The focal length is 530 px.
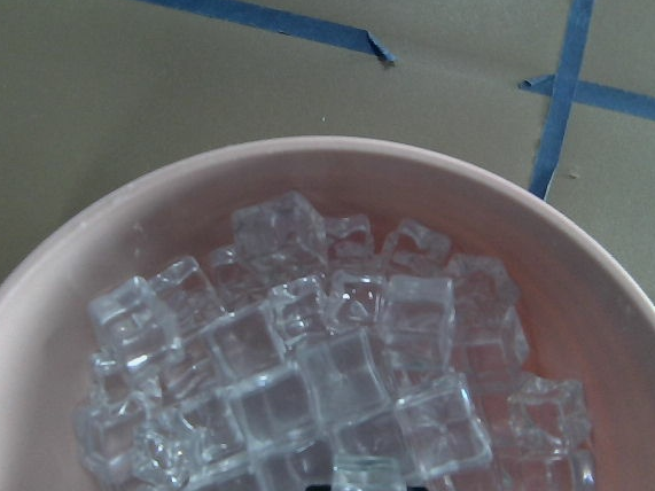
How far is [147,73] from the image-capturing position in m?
0.234

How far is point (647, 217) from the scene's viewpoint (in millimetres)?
236

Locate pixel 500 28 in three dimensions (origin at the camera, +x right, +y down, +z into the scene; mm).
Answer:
(77, -97, 236)

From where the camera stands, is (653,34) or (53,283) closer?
(53,283)

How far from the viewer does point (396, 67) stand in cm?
23.5

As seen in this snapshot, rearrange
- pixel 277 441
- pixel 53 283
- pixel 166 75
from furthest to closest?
pixel 166 75 > pixel 277 441 > pixel 53 283

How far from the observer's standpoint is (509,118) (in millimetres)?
235

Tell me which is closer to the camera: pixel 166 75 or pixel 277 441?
pixel 277 441

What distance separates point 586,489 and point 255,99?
19.4 centimetres

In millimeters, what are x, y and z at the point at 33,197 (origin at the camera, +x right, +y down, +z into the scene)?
(-130, -21, 233)

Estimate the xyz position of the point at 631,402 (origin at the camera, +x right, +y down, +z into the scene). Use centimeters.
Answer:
(8.6, 4.4, 15.1)

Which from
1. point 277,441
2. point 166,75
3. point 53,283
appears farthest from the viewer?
point 166,75

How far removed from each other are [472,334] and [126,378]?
0.369ft

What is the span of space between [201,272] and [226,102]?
94 mm

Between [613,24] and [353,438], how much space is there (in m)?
0.211

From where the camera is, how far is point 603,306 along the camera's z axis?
0.142m

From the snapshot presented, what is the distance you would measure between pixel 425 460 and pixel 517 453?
0.106 feet

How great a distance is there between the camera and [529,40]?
0.236 meters

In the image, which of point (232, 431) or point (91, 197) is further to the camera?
point (91, 197)

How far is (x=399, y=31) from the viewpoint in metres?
0.235

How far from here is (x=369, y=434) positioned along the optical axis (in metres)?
0.166

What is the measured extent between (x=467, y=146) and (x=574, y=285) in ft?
0.343

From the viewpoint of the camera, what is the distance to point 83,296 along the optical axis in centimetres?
15.4
